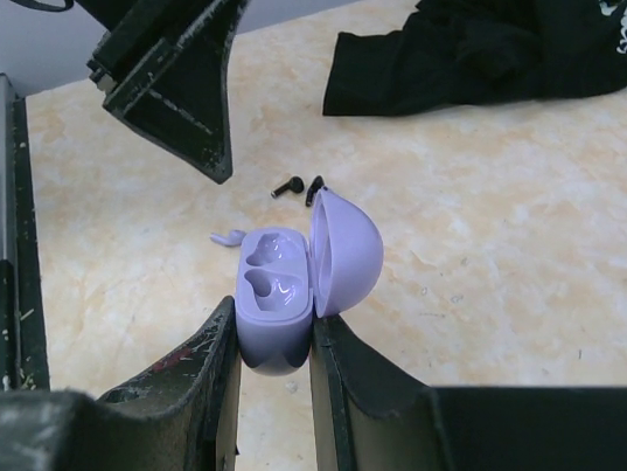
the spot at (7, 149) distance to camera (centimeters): 52
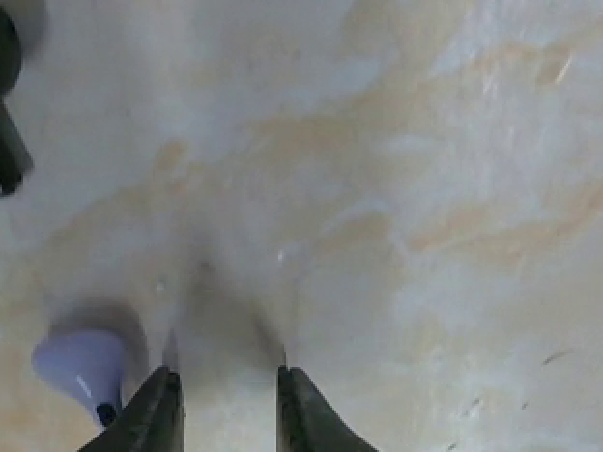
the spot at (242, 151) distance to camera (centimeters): 13
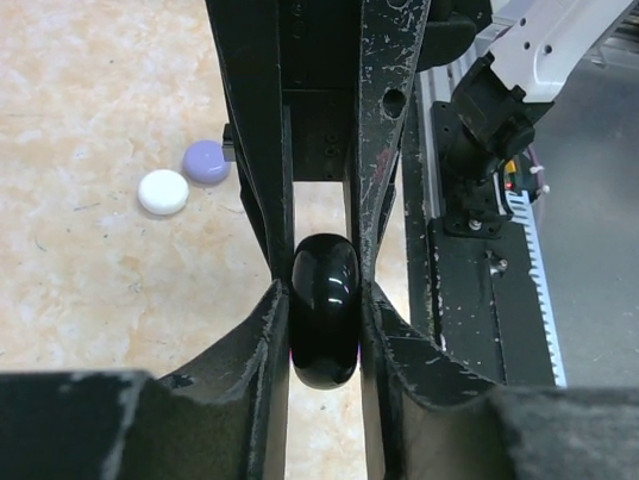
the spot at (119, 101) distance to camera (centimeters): 53
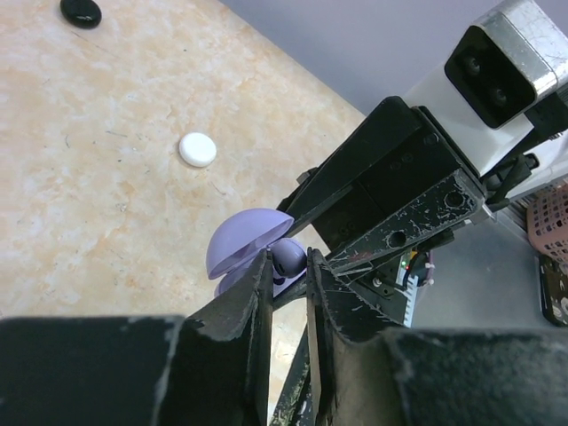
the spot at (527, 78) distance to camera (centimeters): 13
